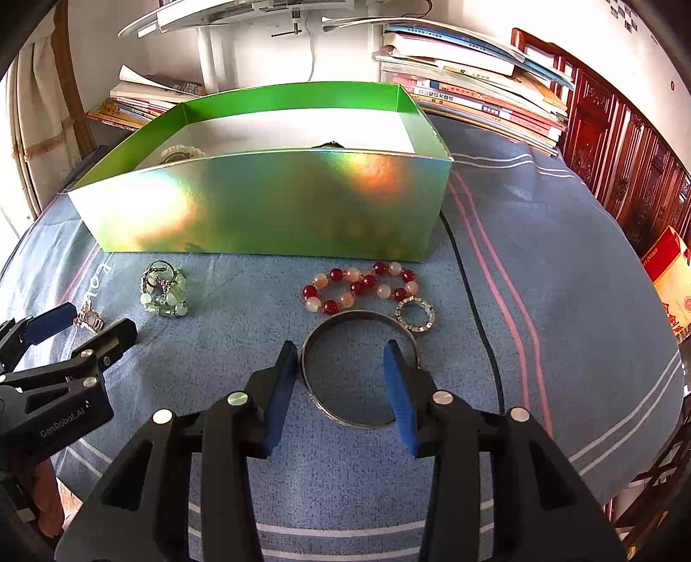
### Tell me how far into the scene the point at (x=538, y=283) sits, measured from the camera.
roughly 153 millimeters

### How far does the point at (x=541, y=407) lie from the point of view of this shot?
roughly 102 millimeters

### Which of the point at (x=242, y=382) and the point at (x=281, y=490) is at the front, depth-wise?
the point at (x=281, y=490)

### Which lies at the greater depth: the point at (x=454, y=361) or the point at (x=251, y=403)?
the point at (x=454, y=361)

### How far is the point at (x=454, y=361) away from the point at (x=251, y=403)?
roughly 100 millimeters

